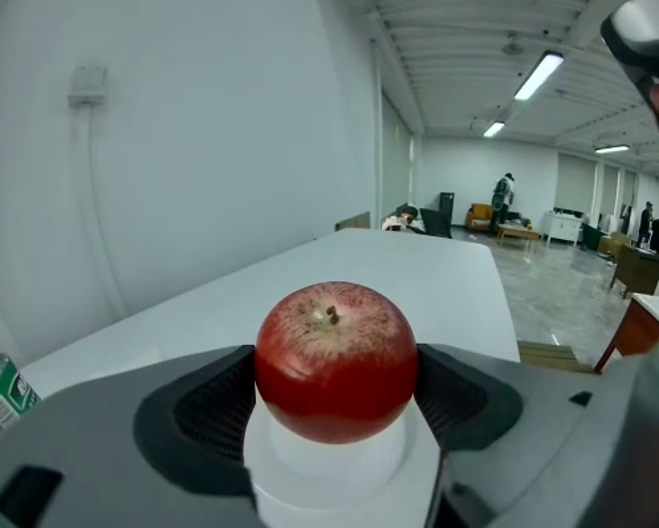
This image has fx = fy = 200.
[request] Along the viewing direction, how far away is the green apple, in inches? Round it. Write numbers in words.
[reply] Not in the image.
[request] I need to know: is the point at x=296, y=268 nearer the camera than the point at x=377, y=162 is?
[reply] Yes.
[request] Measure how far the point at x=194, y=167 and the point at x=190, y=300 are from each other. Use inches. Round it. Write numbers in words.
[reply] Fourteen inches.
